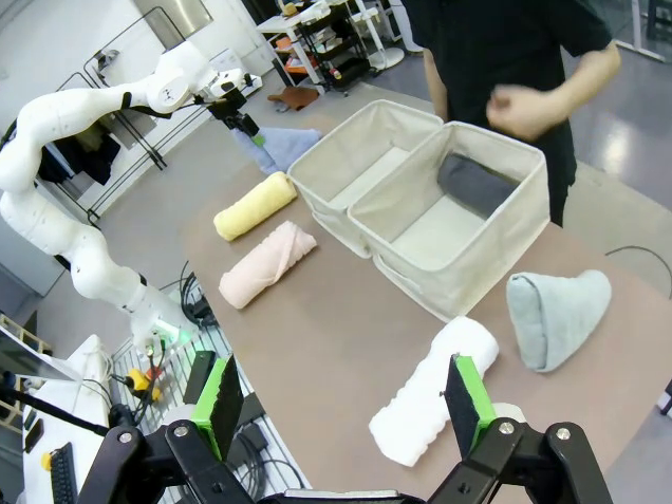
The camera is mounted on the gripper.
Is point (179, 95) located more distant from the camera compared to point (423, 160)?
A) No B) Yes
B
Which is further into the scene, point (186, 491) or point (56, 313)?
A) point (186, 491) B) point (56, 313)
B
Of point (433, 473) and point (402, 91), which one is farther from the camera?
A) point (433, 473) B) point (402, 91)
B
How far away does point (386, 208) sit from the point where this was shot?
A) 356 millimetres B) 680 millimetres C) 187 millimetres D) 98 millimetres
B
